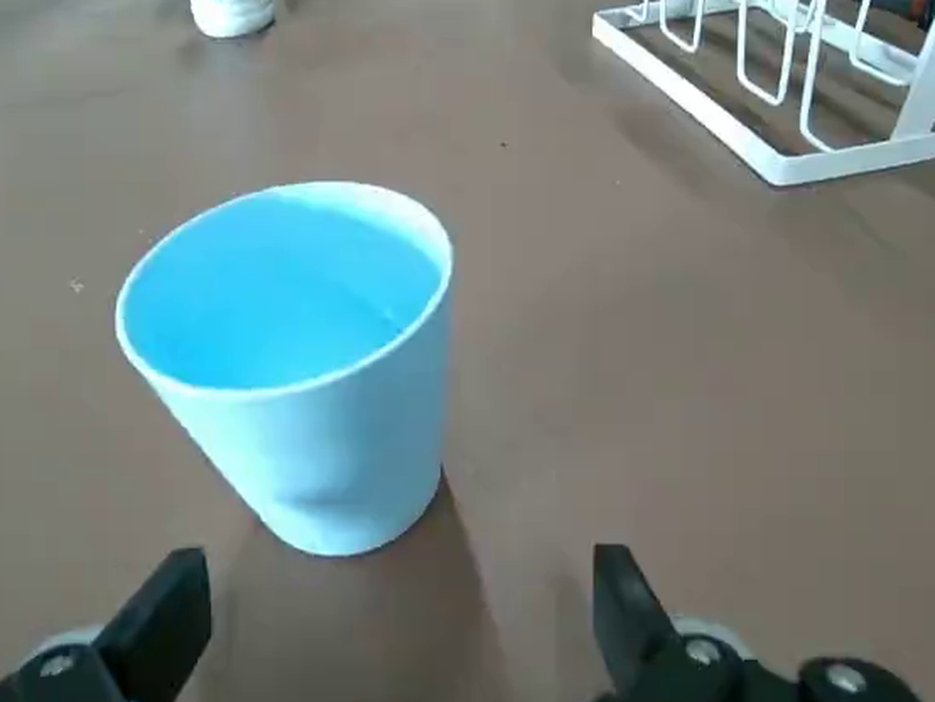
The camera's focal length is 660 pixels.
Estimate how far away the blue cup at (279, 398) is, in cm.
18.1
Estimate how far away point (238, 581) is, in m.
0.183
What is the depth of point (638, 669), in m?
0.105
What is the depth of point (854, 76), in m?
0.377
